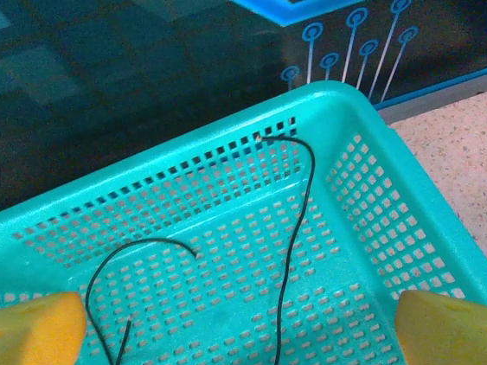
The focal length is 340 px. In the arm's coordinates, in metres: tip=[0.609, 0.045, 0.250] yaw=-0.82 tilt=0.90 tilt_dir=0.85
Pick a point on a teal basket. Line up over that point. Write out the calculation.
Teal basket: pixel (216, 188)
Spot straight below the gripper: (271, 331)
Offset right in the image ≈ -0.043 m
Offset up in the image ≈ 0.121 m
Image right, in the arm's axes = (cos(yaw), sin(yaw)) = (cos(-0.82), sin(-0.82)) = (0.682, -0.731)
Image up, in the arm's axes = (-sin(yaw), cos(yaw)) = (0.731, 0.682)
Move = offset right × image right + offset up × image up = -0.043 × (0.682, -0.731) + 0.121 × (0.731, 0.682) = (0.059, 0.114) m
Target = tip + move = (0.609, 0.045) + (0.059, 0.114) = (0.668, 0.159) m
Length of the move = √(0.059² + 0.114²) = 0.128 m
Lined up before moving (within 0.02 m)? 0.128 ≥ 0.02, so no
